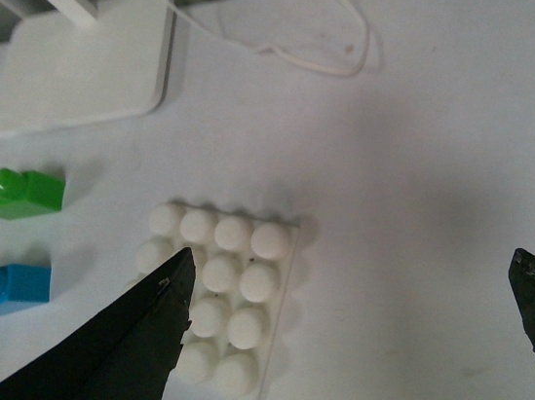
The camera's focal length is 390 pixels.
Query: For alignment with the block located at column 29, row 193, would you move the gripper left or right?
Result: Left!
